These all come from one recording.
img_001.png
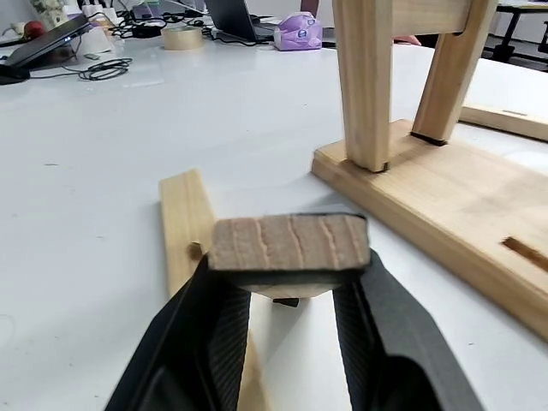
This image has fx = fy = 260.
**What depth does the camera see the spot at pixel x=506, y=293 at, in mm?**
About 149 millimeters.

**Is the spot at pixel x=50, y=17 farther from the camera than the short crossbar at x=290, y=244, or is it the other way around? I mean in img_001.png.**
The spot at pixel x=50, y=17.

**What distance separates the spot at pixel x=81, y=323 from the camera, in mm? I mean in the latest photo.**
About 143 millimeters.

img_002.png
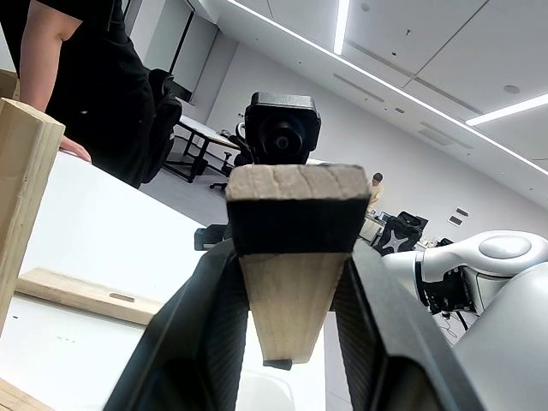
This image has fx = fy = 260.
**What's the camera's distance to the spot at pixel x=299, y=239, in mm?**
About 65 millimeters.

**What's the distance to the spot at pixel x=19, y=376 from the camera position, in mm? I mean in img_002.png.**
About 225 millimeters.

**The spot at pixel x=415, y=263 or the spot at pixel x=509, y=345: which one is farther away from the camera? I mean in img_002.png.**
The spot at pixel x=415, y=263.

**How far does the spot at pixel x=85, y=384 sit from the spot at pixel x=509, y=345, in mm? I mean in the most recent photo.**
About 362 millimeters.

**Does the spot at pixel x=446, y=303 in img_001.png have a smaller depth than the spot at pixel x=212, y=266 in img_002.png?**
No.

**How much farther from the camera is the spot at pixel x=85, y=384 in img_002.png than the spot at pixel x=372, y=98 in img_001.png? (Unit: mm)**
67 millimeters.

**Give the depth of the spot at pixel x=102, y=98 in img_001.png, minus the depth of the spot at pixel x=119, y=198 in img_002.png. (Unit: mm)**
-190 millimeters.

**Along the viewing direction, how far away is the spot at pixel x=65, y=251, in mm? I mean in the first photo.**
About 183 millimeters.

